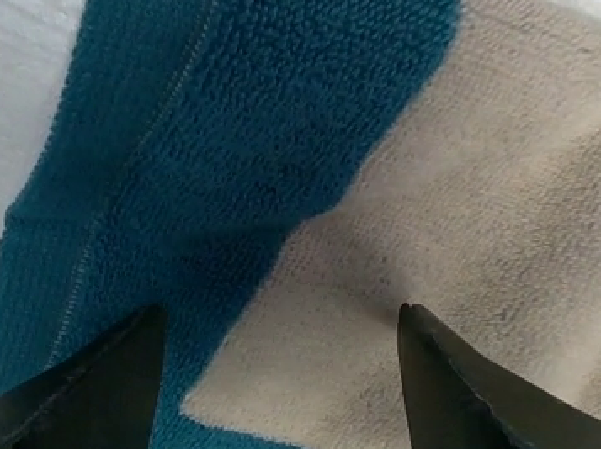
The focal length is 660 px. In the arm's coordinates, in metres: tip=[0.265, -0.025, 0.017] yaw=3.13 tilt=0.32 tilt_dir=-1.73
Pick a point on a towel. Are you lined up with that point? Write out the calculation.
Towel: pixel (325, 125)
Where the gripper would land: (282, 301)
Error right in the picture: about 0.009 m
Error up in the picture: about 0.045 m
Picture right, in the arm's axes = (cos(yaw), sin(yaw)) = (cos(3.13), sin(3.13)) = (-1.000, 0.012)
Picture up, in the arm's axes = (-sin(yaw), cos(yaw)) = (-0.012, -1.000)
Move = error right * picture right + error up * picture up = 0.009 * (-1.000, 0.012) + 0.045 * (-0.012, -1.000) = (-0.010, -0.045) m
New position = tip + move = (0.265, -0.025) + (-0.010, -0.045) = (0.255, -0.070) m
Length of the move = sqrt((-0.010)^2 + (-0.045)^2) = 0.046 m
Lined up (within 0.02 m)? 0.046 >= 0.02, so no
